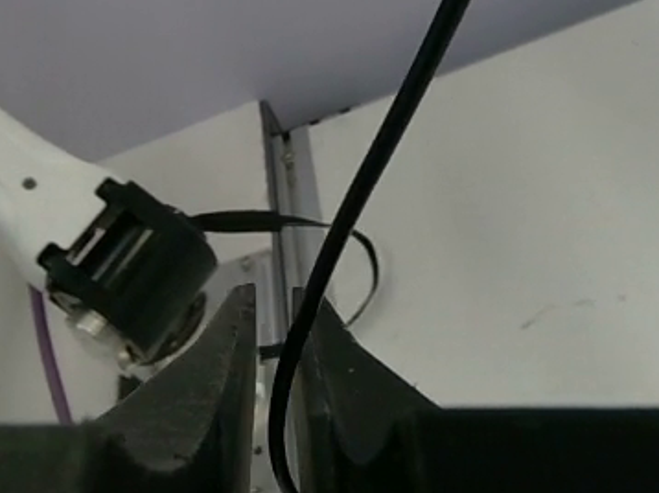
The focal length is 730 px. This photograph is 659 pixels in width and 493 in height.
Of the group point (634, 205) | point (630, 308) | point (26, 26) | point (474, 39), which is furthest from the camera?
point (474, 39)

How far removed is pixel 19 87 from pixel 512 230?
44.5cm

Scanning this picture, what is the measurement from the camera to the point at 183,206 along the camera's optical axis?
0.609 m

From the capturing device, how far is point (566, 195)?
48.8 cm

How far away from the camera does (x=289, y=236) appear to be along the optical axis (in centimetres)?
55.2

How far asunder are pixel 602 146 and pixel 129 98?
0.404 metres

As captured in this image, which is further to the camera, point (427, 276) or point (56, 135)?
point (56, 135)

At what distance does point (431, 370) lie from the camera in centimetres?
44.3

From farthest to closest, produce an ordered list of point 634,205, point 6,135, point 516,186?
1. point 516,186
2. point 634,205
3. point 6,135

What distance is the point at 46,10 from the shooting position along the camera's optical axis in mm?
578

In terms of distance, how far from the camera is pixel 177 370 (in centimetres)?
9.9

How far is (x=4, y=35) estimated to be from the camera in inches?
23.25

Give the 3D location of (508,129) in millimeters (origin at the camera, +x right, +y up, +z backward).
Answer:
(133, 88, -545)

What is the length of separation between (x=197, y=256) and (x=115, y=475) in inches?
13.70

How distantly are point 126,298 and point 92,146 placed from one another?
36.9 centimetres

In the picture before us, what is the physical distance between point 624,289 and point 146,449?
40.7 centimetres

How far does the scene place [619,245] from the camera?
451 mm

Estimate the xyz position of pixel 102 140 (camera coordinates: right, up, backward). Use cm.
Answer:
(-21.9, 10.2, -68.0)

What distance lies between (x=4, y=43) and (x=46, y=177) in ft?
1.006

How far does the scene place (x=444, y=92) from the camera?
1.962ft

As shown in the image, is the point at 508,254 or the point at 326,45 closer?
the point at 508,254

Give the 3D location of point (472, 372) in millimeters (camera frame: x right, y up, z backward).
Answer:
(82, -72, -433)

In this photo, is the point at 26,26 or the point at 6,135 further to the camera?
the point at 26,26
